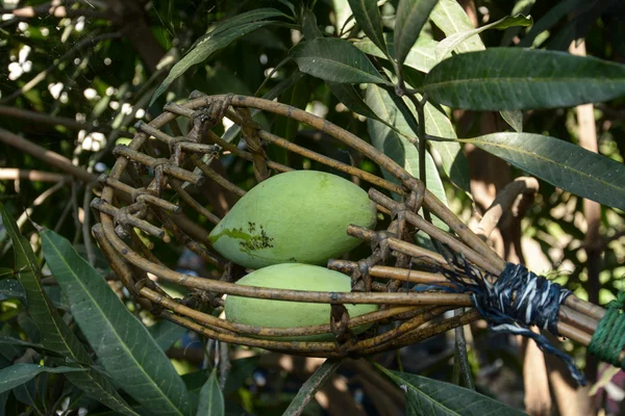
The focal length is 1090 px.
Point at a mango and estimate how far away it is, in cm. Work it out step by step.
Location: (294, 221)
Opposite edges: (210, 241), (371, 202)
Size in the image = sqrt((371 - 210)**2 + (241 - 202)**2) = 166 px
Physical size ~ 12.5 cm
Depth = focal length * physical size / size in the image = 1090 * 12.5 / 166 = 82.1 cm
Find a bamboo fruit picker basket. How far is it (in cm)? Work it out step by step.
Location: (363, 273)
Opposite edges: (104, 181), (621, 343)
Size in the image = sqrt((621 - 104)**2 + (343 - 181)**2) = 542 px
Physical size ~ 39.4 cm
Depth = focal length * physical size / size in the image = 1090 * 39.4 / 542 = 79.2 cm
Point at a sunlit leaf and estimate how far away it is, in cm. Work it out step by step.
Location: (218, 42)
Opposite edges: (150, 101), (274, 8)
Size in the image = sqrt((274 - 150)**2 + (101 - 8)**2) = 155 px
Physical size ~ 12.8 cm
Depth = focal length * physical size / size in the image = 1090 * 12.8 / 155 = 90.0 cm
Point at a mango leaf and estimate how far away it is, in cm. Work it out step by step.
Location: (399, 143)
Opposite edges: (367, 87), (445, 226)
Size in the image = sqrt((445 - 367)**2 + (226 - 87)**2) = 159 px
Physical size ~ 14.0 cm
Depth = focal length * physical size / size in the image = 1090 * 14.0 / 159 = 96.0 cm
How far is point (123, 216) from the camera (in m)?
0.793
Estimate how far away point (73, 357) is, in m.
0.831
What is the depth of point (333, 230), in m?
0.816
